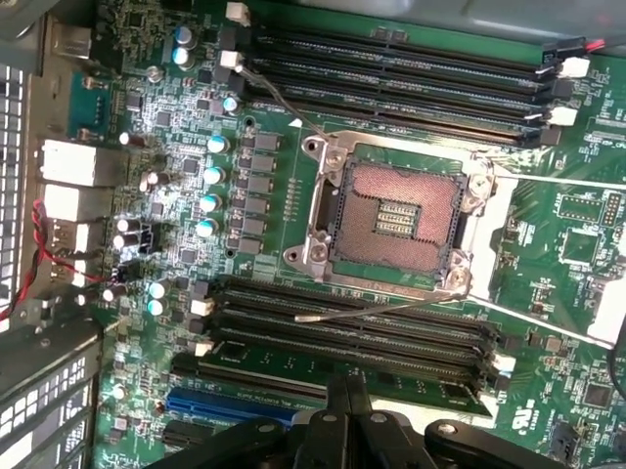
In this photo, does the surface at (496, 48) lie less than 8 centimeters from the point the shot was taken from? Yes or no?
no

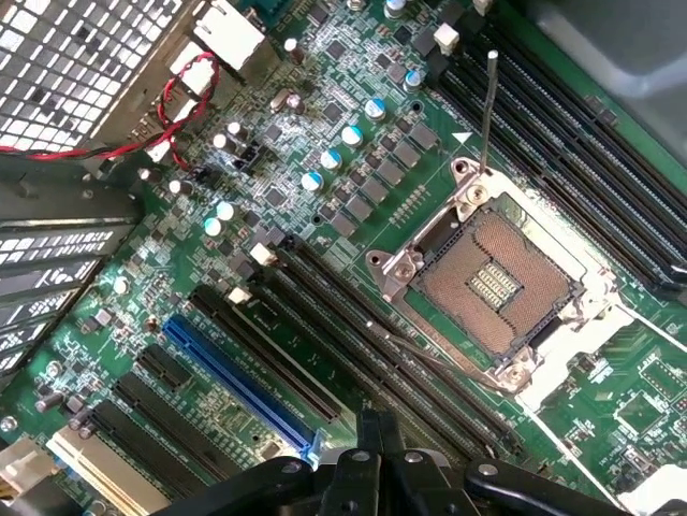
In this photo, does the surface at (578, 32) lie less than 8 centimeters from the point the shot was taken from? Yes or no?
no

